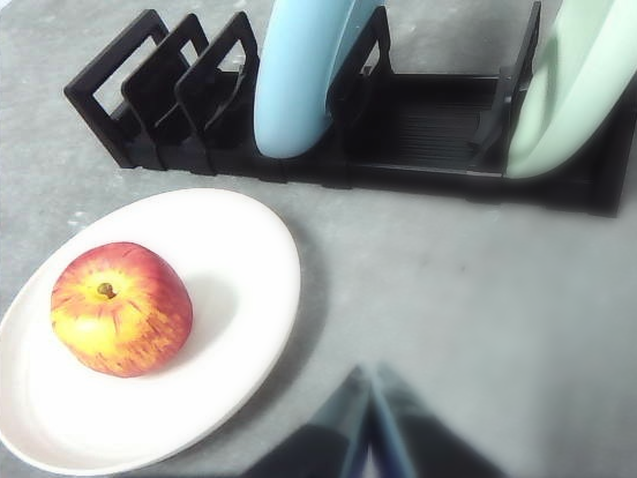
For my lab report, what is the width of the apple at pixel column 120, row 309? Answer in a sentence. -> That'd be about 76 mm.
